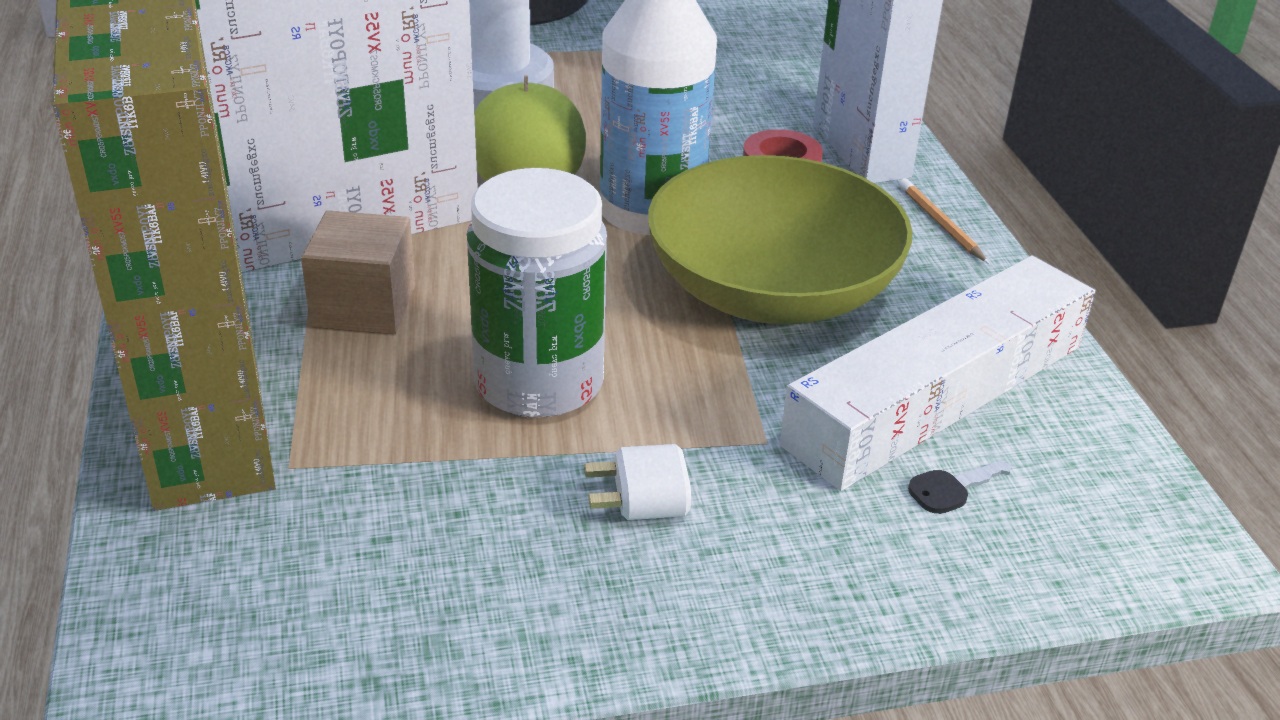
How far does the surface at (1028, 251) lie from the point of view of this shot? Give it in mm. 2322 mm
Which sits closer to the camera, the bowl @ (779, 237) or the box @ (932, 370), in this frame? the box
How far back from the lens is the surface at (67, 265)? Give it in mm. 2197 mm
